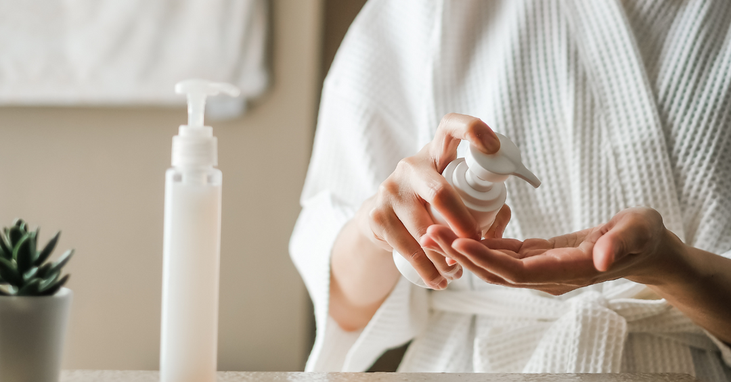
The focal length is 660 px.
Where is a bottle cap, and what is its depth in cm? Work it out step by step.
Location: (195, 131)
Edge pixels: (190, 165), (206, 80)
Size in pixels = √((206 − 190)² + (165 − 80)²) = 86 px
Real size ≈ 5.6 cm
Depth = focal length × real size ÷ size in pixels = 660 × 5.6 ÷ 86 = 43.0 cm
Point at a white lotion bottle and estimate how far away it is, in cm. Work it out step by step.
Location: (476, 190)
Edge pixels: (402, 273), (516, 146)
Size in pixels = √((516 − 402)² + (273 − 146)²) = 171 px
Real size ≈ 10.9 cm
Depth = focal length × real size ÷ size in pixels = 660 × 10.9 ÷ 171 = 42.1 cm
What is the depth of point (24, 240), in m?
0.427
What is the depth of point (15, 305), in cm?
40.1
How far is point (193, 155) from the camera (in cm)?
42.6
